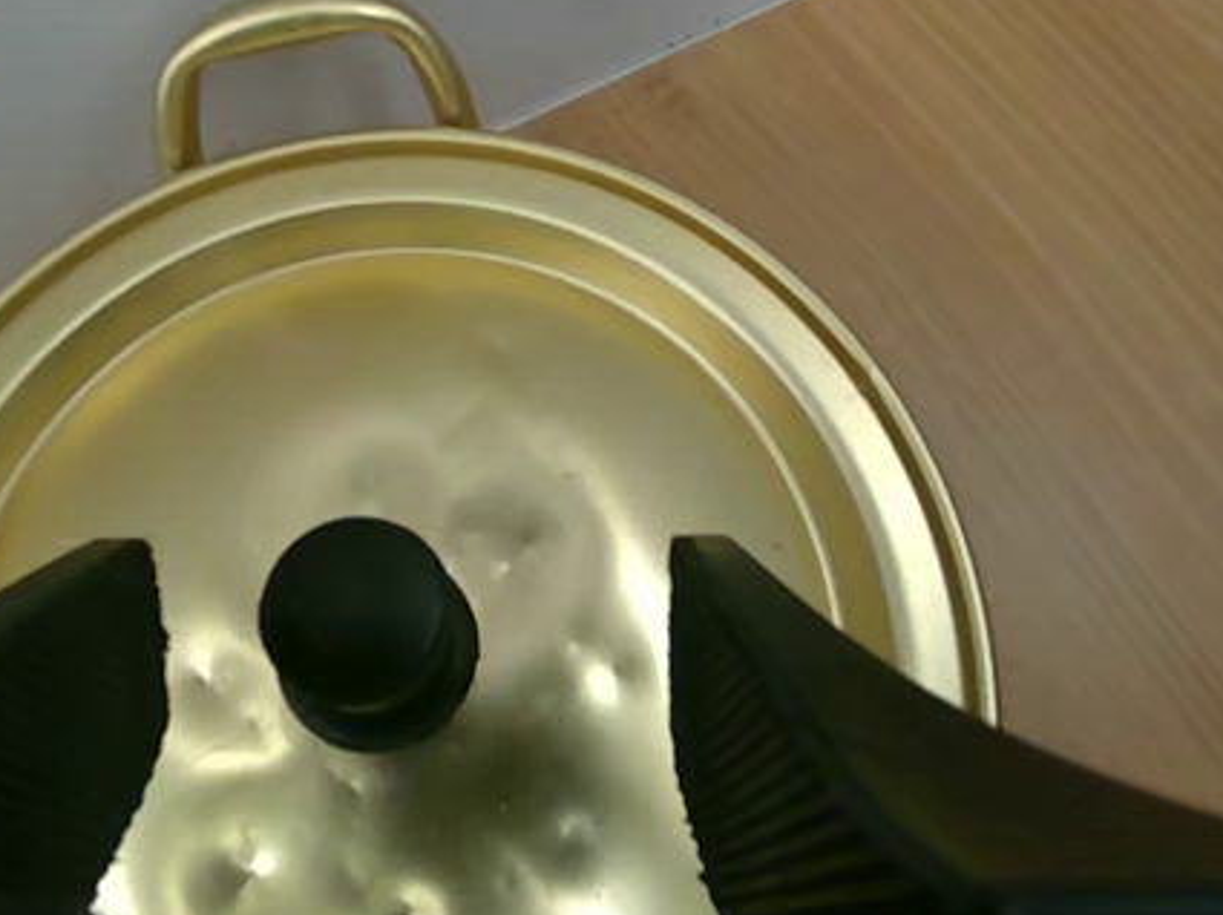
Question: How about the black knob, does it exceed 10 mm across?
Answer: yes

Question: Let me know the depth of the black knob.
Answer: about 137 mm

